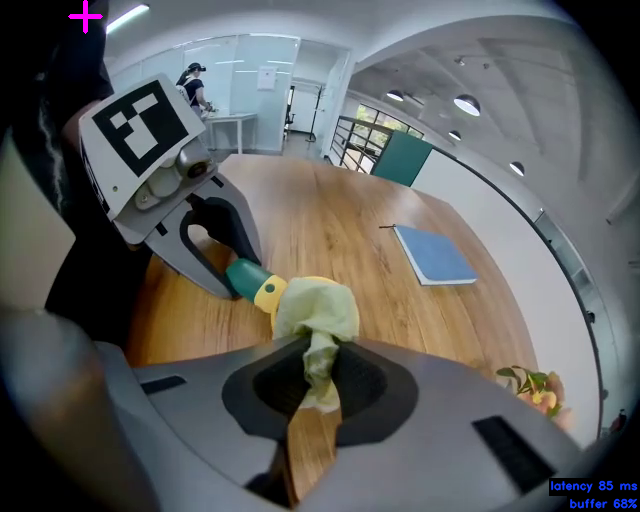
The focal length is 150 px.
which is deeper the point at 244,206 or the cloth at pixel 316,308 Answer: the point at 244,206
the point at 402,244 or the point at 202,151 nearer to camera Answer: the point at 202,151
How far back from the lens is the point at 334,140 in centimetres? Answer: around 307.9 cm
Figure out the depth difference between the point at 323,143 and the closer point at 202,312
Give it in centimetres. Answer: around 292.1 cm
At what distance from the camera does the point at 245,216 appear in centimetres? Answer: around 15.4 cm
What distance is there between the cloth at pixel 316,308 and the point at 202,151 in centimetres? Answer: around 15.3 cm
